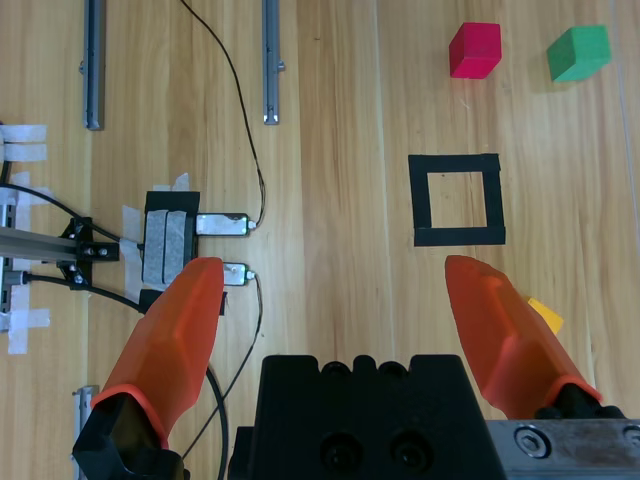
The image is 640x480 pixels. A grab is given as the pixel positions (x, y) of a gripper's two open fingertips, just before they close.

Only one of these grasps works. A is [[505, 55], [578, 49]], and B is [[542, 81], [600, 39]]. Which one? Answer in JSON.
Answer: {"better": "B", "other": "finger_hits_object"}

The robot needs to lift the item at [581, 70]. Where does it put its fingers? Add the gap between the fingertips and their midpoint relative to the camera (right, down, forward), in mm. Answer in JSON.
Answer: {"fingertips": [[541, 44], [601, 75]], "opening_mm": 77, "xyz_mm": [287, -214, 441]}

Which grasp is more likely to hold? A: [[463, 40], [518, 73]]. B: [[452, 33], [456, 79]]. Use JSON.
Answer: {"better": "B", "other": "finger_hits_object"}

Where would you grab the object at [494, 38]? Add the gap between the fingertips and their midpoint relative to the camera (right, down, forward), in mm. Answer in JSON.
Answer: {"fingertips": [[444, 38], [497, 75]], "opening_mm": 72, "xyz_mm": [169, -215, 435]}

